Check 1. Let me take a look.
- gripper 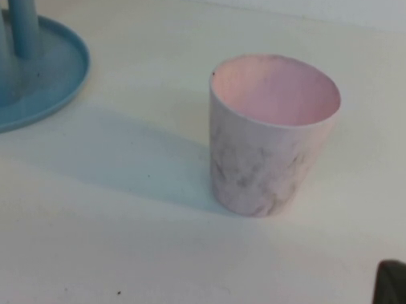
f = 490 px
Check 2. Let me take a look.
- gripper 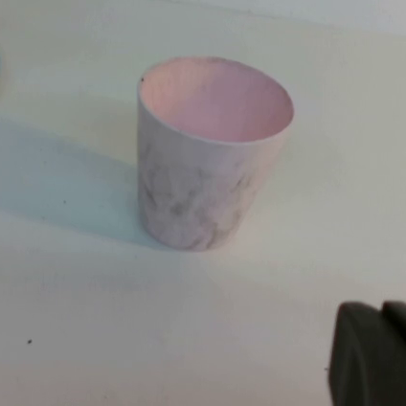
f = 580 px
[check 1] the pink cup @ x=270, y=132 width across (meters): 0.066
